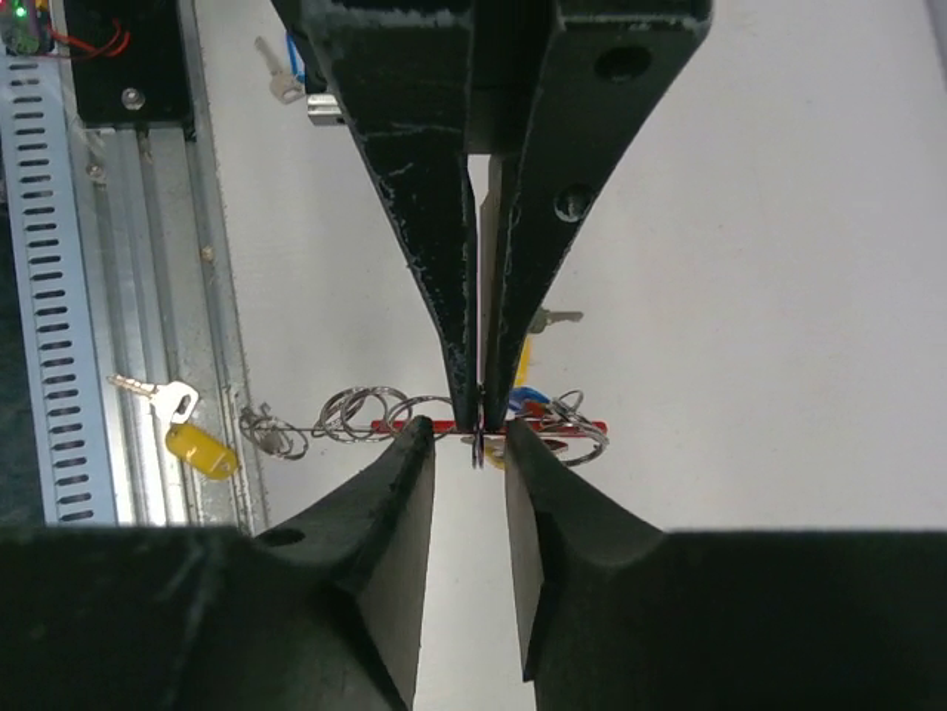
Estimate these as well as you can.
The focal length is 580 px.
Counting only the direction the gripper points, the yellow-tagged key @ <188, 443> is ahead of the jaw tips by 113 mm.
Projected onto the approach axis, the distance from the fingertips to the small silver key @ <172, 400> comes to 136 mm.
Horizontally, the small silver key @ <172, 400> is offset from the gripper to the left.
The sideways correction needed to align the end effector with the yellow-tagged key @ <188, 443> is 186 mm left.
